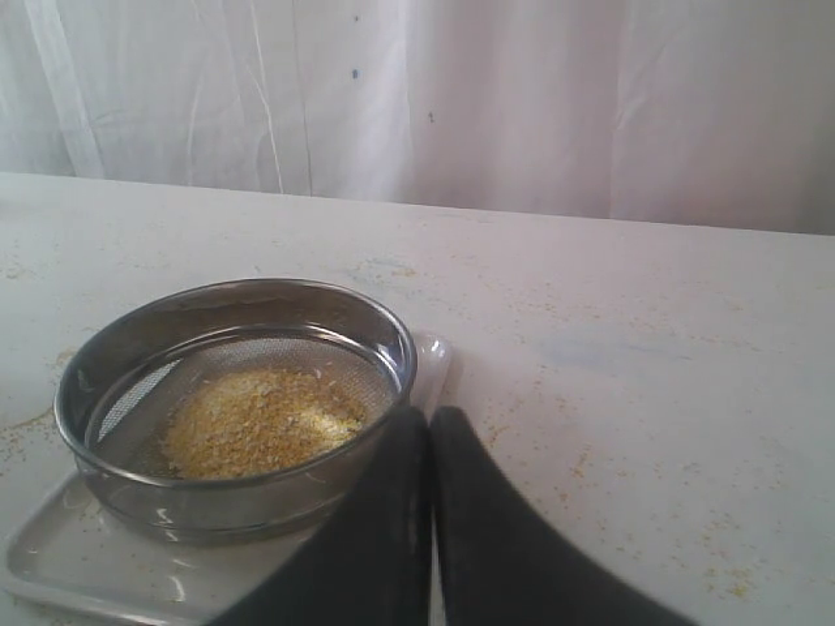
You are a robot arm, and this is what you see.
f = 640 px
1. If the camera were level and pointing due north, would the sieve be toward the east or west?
West
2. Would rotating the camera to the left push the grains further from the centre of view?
No
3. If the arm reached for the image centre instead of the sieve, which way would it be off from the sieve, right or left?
Right
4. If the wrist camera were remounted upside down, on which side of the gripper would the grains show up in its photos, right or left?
Right
